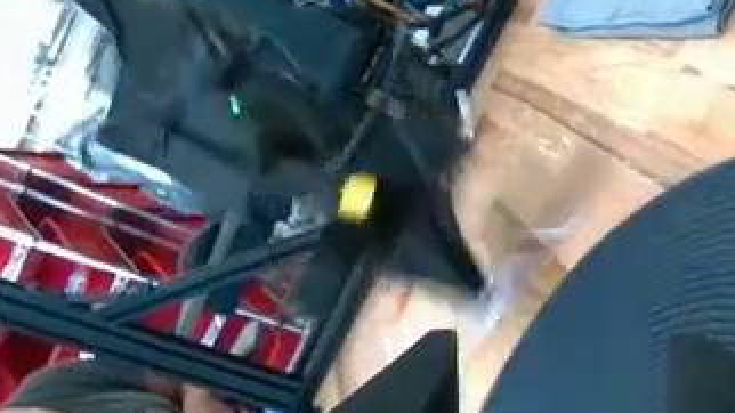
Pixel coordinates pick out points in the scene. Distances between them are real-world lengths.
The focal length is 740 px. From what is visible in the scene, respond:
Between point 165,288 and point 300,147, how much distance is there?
41.3 centimetres

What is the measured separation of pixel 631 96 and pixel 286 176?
215 millimetres

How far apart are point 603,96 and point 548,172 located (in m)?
0.064

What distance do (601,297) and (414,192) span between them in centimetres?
15.0

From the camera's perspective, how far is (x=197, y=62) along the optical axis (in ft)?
1.650

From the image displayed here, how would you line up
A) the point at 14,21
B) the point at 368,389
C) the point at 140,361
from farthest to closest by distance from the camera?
the point at 14,21, the point at 140,361, the point at 368,389

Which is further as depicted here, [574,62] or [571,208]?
[574,62]

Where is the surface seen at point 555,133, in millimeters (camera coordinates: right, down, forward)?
(134, -52, 519)

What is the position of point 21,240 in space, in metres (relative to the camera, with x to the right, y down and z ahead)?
(-1.336, 0.140, 3.187)

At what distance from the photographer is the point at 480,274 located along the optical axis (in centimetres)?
51.7

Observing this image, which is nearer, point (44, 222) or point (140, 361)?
point (140, 361)

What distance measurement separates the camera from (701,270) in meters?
0.305

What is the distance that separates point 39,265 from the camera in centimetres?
320.5

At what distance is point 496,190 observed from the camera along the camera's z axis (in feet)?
1.909

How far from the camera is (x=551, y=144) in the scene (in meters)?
0.514

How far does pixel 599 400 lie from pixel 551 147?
0.221m

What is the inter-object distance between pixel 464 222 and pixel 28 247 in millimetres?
2923

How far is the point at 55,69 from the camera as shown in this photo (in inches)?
148.31

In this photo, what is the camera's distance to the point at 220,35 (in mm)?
514

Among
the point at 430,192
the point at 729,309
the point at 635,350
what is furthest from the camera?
the point at 430,192

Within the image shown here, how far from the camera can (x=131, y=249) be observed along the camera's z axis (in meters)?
3.278

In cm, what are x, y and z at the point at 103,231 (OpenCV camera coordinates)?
(-106.2, 10.8, 328.5)

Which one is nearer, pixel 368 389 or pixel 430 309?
pixel 368 389
